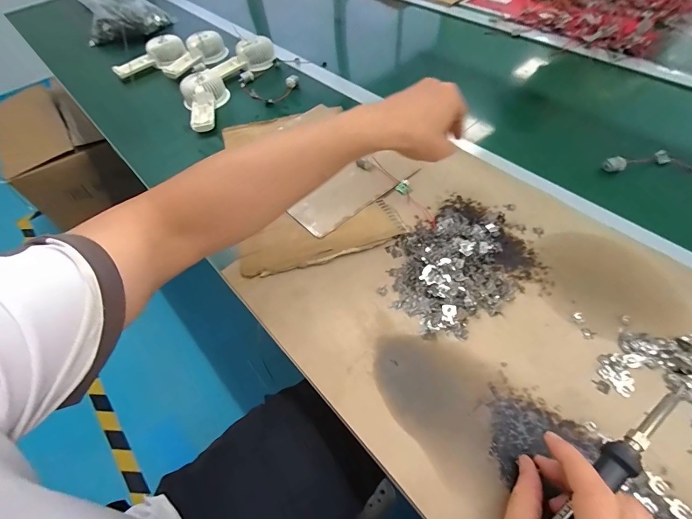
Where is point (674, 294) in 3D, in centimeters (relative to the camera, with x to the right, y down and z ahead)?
(36.5, 3.9, 36.8)

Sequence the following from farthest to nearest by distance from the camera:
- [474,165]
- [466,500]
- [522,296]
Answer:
[474,165] → [522,296] → [466,500]

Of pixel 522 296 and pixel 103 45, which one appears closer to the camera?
pixel 522 296

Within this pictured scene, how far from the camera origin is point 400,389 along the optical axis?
33.8cm

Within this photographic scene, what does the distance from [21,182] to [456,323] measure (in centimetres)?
142.8

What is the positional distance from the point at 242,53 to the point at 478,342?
0.751 metres

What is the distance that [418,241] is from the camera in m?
0.428

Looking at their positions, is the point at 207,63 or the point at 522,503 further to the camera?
the point at 207,63

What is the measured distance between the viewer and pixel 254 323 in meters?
0.710

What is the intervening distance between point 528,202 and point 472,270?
0.156 m

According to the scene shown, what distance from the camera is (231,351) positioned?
0.709 m

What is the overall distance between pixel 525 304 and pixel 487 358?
0.083 meters

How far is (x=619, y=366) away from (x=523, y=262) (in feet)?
0.462

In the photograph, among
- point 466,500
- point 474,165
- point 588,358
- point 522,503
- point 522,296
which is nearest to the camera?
point 522,503

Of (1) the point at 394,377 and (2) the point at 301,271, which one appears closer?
(1) the point at 394,377

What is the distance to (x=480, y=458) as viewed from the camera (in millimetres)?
297

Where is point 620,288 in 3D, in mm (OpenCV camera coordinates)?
(313, 33, 377)

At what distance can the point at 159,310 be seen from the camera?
63.2cm

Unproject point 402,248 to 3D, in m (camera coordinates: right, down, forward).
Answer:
(0.073, -0.014, 0.431)

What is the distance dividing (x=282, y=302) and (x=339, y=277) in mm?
77

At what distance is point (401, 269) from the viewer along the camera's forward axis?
416 mm

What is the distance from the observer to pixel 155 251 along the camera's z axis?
0.317 meters

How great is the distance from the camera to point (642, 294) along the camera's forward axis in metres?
0.371
